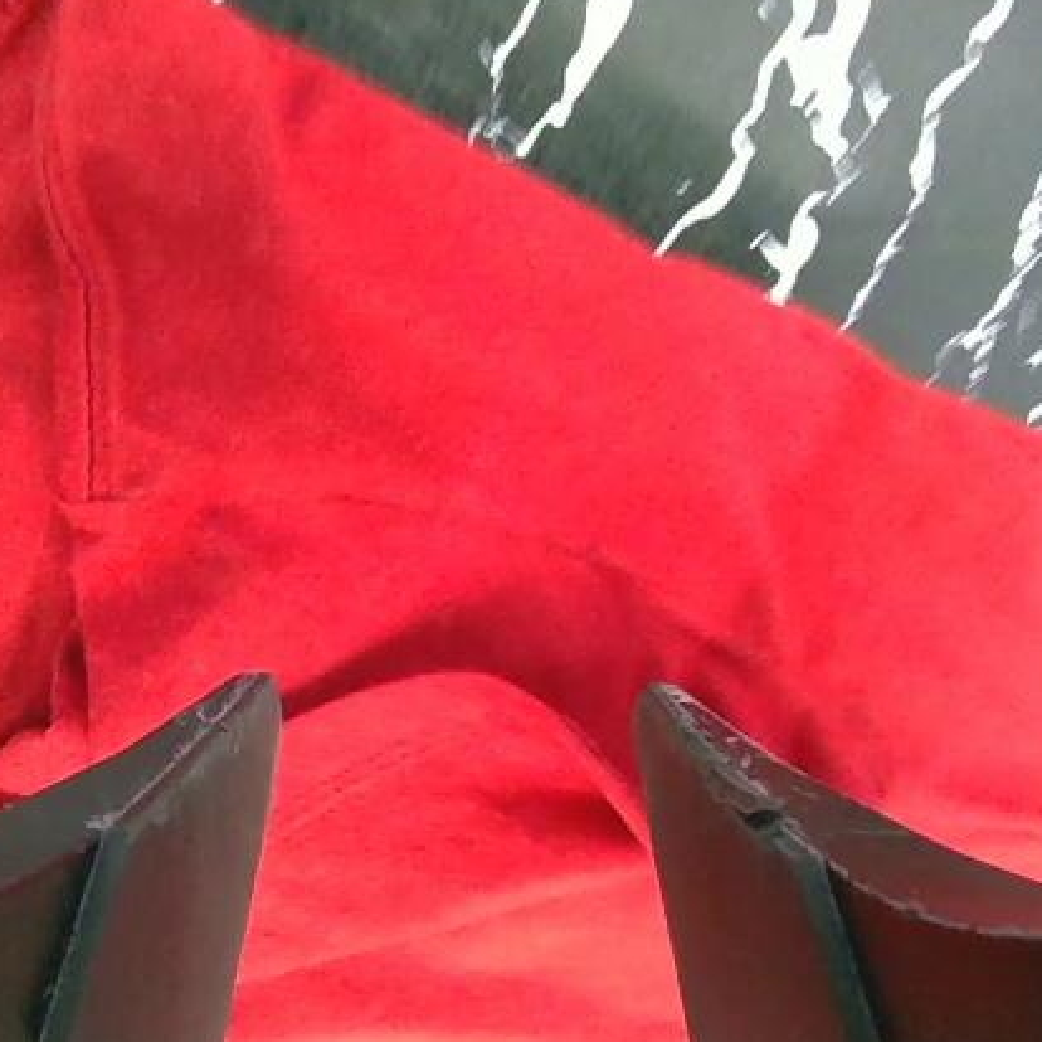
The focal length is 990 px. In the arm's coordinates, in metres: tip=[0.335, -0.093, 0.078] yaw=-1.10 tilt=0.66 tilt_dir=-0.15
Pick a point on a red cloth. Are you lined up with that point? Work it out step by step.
Red cloth: at (149, 368)
Spot straight below the gripper: (343, 587)
Gap right in the image ≈ -0.034 m
Gap up in the image ≈ 0.046 m
Image right, in the arm's axes = (cos(yaw), sin(yaw)) = (cos(-1.10), sin(-1.10)) = (0.454, -0.891)
Image up, in the arm's axes = (-sin(yaw), cos(yaw)) = (0.891, 0.454)
Move = gap right × image right + gap up × image up = -0.034 × (0.454, -0.891) + 0.046 × (0.891, 0.454) = (0.026, 0.051) m
Goal = tip + move = (0.335, -0.093) + (0.026, 0.051) = (0.361, -0.042) m
Length of the move = √(0.026² + 0.051²) = 0.057 m
Lined up (within 0.02 m)? 0.057 ≥ 0.02, so no
